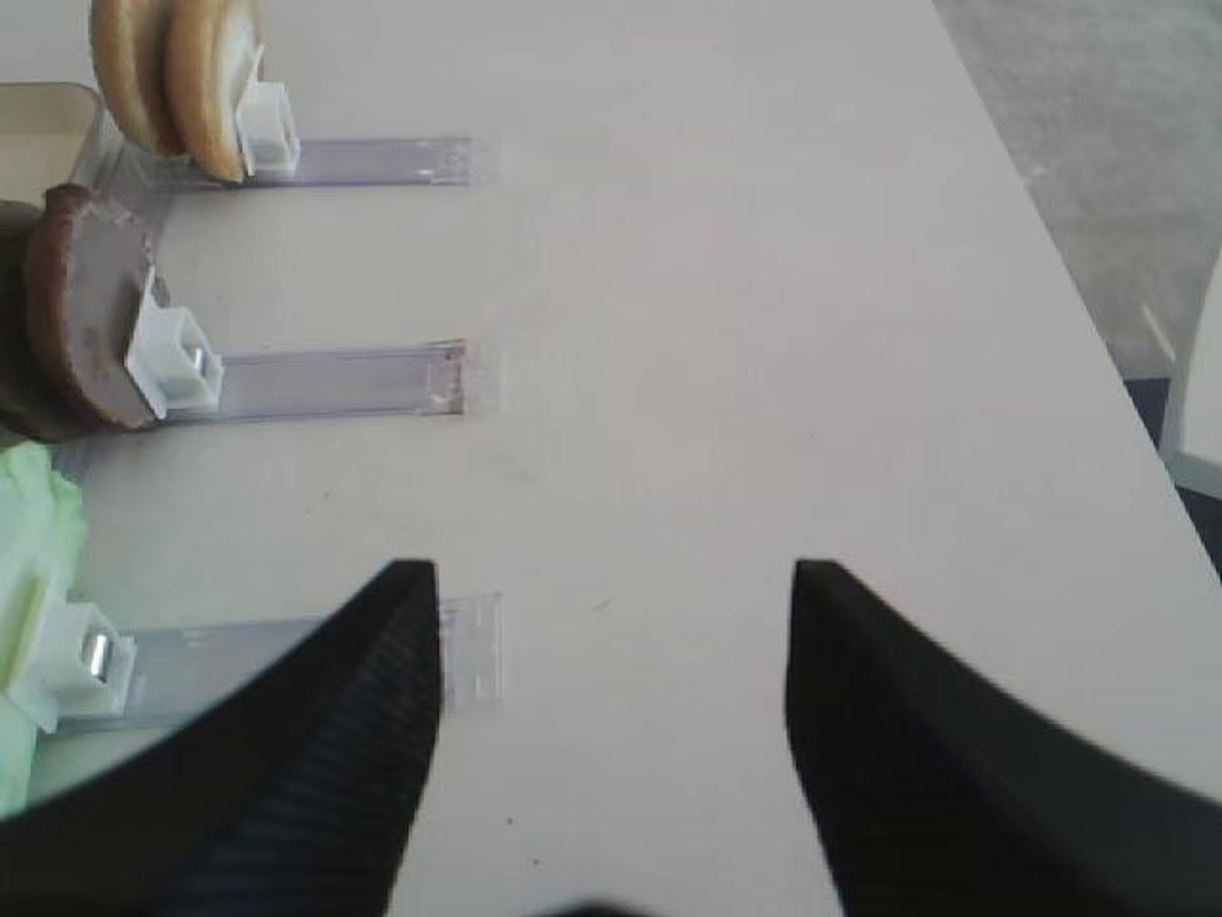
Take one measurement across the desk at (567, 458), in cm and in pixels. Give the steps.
Actual size ≈ 40.0 cm
Edges: (90, 458), (1156, 458)
Size in the image = 1156 - 90 = 1066 px
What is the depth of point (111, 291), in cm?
29.8
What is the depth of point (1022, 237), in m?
0.441
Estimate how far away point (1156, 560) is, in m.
0.339
